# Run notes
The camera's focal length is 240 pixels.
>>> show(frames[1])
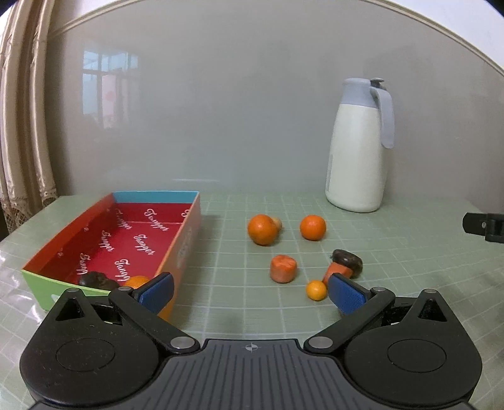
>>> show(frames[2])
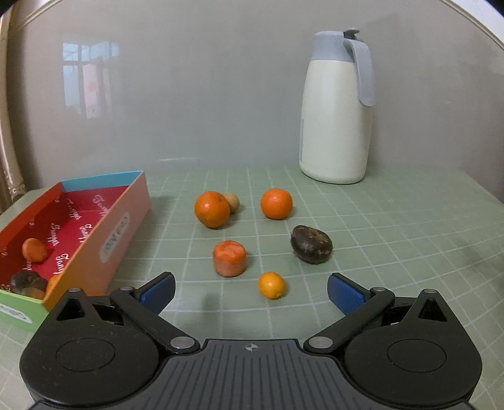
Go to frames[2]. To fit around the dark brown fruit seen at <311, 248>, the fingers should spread 4.1 cm.
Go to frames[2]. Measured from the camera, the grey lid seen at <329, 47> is 27.9 cm away.
